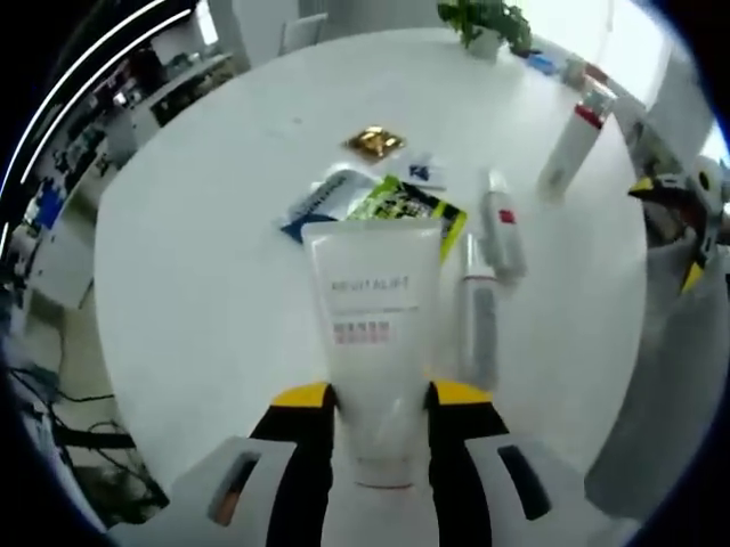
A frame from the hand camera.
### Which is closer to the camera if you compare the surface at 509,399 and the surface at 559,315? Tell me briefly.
It's the surface at 509,399.

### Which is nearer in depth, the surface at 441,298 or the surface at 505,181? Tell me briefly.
It looks like the surface at 441,298 is nearer.

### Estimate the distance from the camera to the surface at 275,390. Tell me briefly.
Looks like 17.0 centimetres.

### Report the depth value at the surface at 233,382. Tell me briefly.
The camera is 17.2 centimetres from the surface at 233,382.

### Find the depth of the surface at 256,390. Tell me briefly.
Estimated at 16.9 centimetres.

